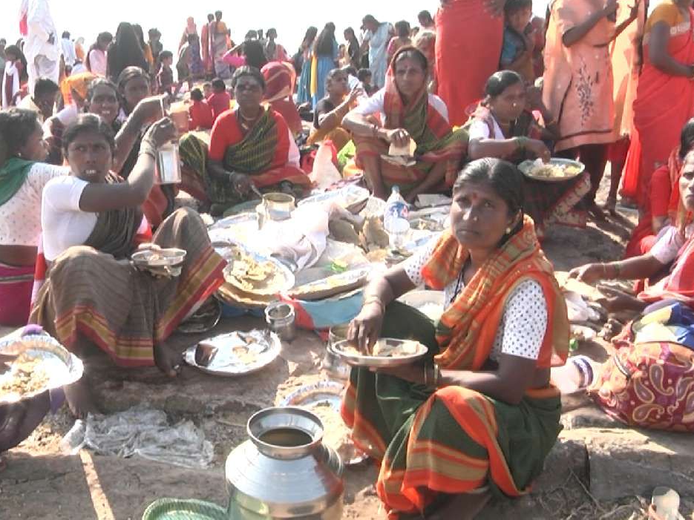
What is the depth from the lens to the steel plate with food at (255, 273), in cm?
410.9
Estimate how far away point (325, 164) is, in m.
6.18
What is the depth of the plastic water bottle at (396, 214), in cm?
456.6
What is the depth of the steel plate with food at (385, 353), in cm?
237.5
